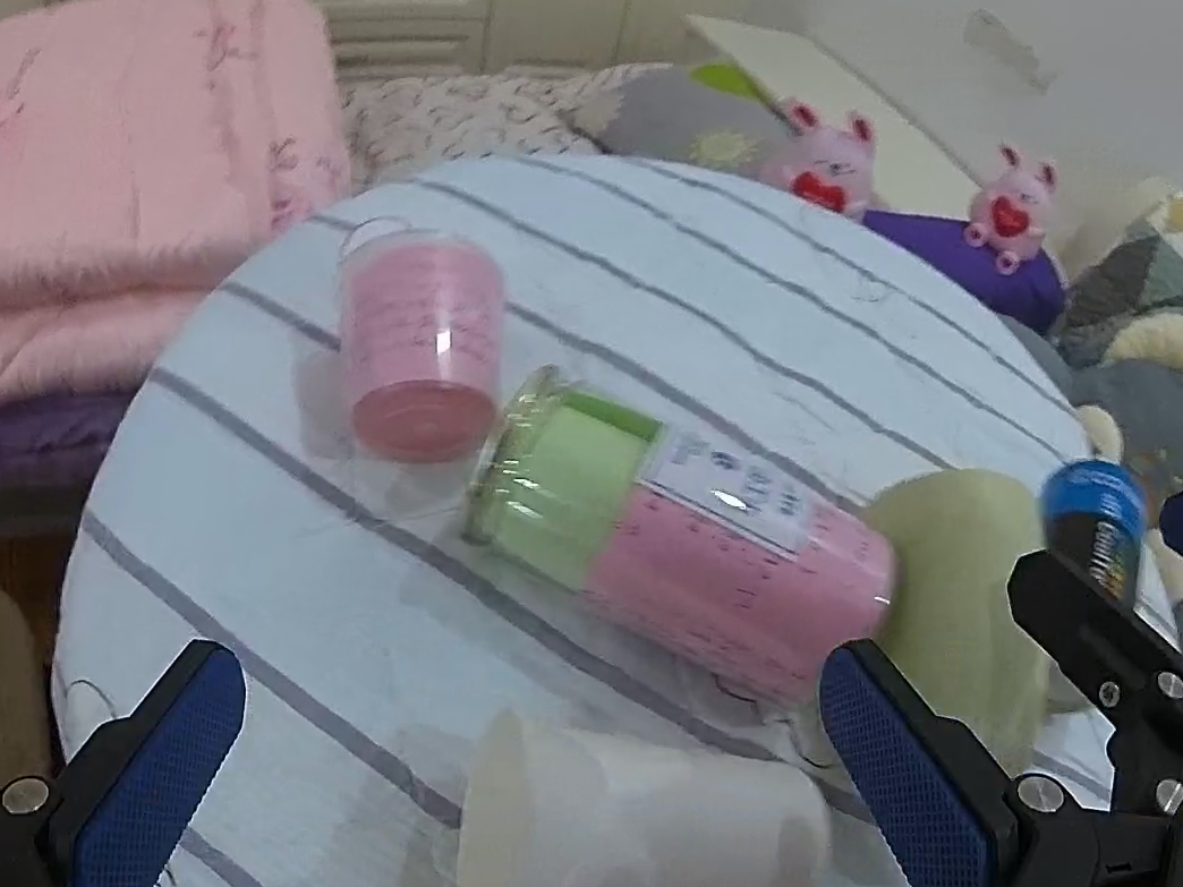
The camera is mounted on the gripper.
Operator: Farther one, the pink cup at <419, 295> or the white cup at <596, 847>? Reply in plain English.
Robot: As for the pink cup at <419, 295> and the white cup at <596, 847>, the farther away is the pink cup.
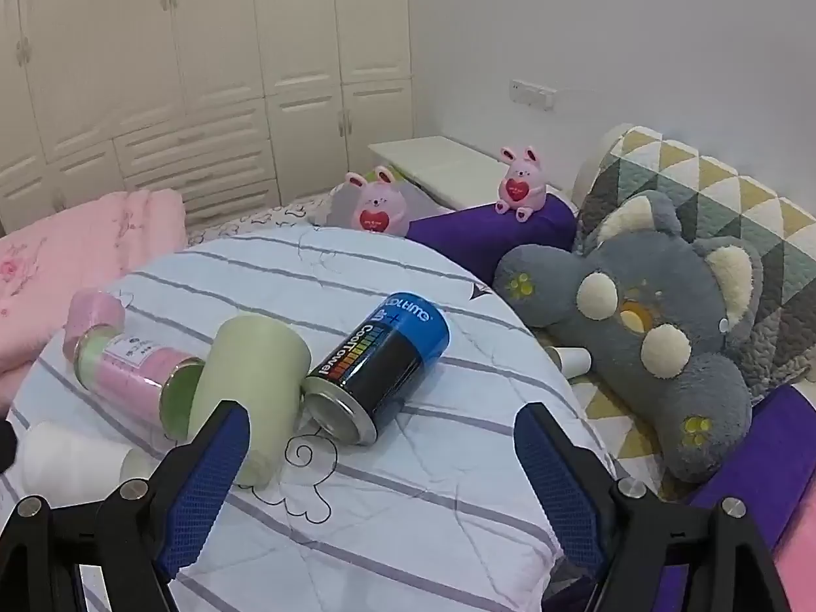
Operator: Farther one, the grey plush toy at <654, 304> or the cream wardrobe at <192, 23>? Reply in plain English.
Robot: As for the grey plush toy at <654, 304> and the cream wardrobe at <192, 23>, the farther away is the cream wardrobe.
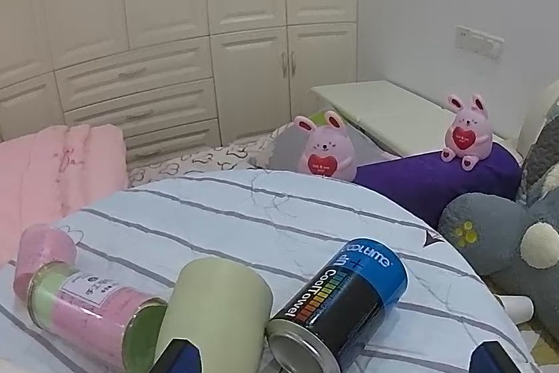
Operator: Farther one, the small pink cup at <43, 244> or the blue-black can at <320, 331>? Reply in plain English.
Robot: As for the small pink cup at <43, 244> and the blue-black can at <320, 331>, the farther away is the small pink cup.
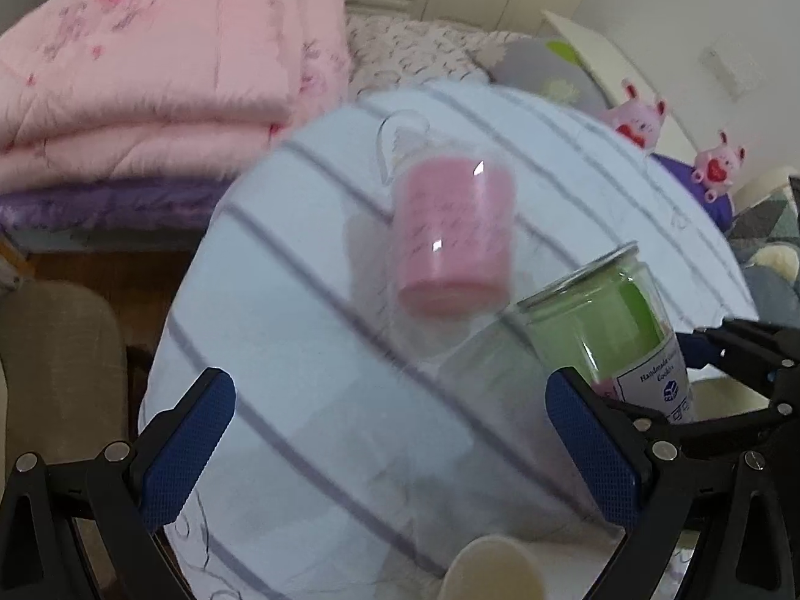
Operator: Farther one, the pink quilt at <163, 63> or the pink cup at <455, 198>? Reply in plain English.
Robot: As for the pink quilt at <163, 63> and the pink cup at <455, 198>, the farther away is the pink quilt.
